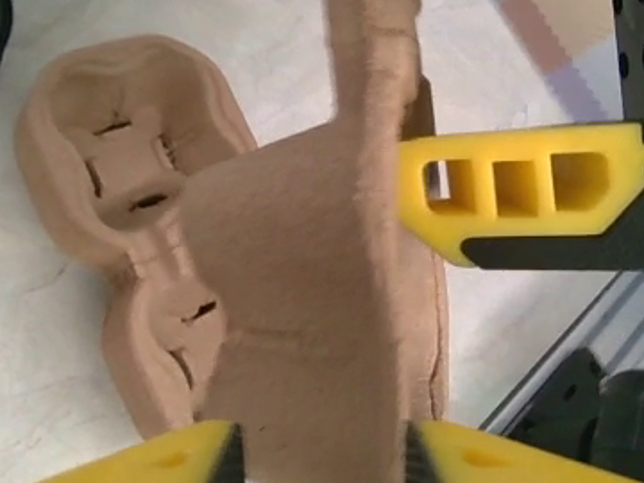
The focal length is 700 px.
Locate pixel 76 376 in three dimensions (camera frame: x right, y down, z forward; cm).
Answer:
(-13.1, 7.1, 37.7)

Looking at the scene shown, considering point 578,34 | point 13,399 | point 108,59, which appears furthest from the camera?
point 578,34

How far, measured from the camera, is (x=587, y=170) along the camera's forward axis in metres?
0.126

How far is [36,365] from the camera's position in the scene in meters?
0.369

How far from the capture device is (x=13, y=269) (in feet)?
1.232

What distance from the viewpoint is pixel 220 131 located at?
0.360 m

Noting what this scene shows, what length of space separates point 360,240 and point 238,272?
3.0 centimetres

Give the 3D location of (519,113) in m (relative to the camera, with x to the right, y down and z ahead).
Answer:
(0.171, -0.111, 0.601)

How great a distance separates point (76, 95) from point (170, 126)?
0.188ft

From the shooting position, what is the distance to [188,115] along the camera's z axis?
1.214 ft

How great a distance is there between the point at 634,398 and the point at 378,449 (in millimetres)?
339

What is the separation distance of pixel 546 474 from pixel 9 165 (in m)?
0.375

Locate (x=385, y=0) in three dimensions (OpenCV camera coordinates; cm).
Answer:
(1.1, -4.1, 11.8)

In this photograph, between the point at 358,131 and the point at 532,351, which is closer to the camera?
the point at 358,131

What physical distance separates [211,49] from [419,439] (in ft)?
1.386

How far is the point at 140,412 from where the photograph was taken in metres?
0.331

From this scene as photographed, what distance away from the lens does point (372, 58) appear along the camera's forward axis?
0.113 meters

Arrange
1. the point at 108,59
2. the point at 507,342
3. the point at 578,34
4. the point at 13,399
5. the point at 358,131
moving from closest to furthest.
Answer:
1. the point at 358,131
2. the point at 108,59
3. the point at 13,399
4. the point at 507,342
5. the point at 578,34

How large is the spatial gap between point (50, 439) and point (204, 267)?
275mm

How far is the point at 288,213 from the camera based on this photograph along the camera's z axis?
0.118 metres

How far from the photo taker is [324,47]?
517 millimetres

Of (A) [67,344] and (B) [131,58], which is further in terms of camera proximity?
(A) [67,344]

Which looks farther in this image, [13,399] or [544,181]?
[13,399]
